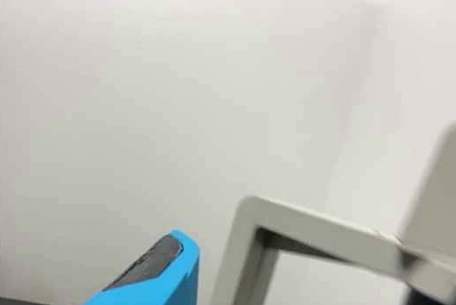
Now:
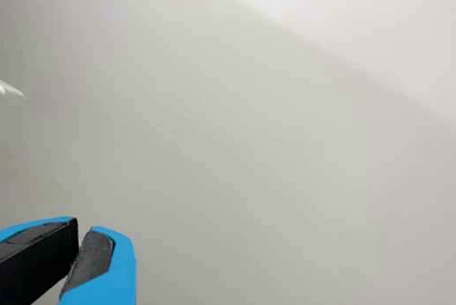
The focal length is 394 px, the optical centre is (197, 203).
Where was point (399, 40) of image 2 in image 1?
out of view
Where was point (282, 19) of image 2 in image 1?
out of view
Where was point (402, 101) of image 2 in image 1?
out of view
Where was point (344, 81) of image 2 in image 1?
out of view
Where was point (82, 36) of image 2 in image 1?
out of view
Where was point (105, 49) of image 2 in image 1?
out of view
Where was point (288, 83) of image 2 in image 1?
out of view
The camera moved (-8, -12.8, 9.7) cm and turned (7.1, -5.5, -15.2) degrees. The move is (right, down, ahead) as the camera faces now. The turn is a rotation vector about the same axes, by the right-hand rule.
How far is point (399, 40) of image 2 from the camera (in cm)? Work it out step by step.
Match in image 1: out of view, so can't triangulate
Estimated depth ≈ 78.8 cm
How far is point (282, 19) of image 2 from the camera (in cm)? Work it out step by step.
Match in image 1: out of view, so can't triangulate
Estimated depth ≈ 79.2 cm
